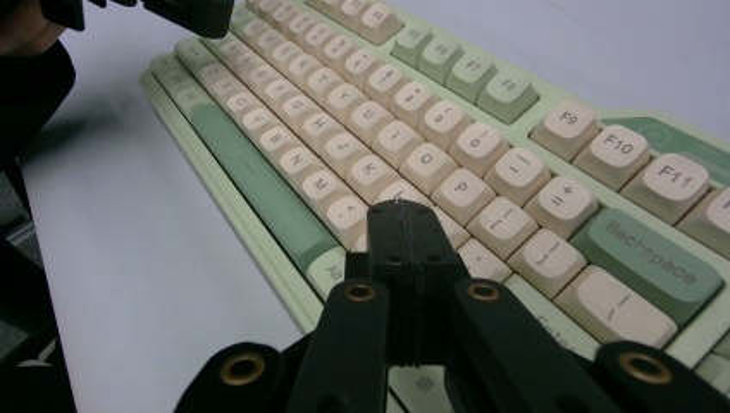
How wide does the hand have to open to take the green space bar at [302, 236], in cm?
1.8 cm
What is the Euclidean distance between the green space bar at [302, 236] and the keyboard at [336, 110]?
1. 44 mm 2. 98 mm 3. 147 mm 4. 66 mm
4
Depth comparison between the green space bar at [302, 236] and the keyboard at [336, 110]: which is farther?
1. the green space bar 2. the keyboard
2
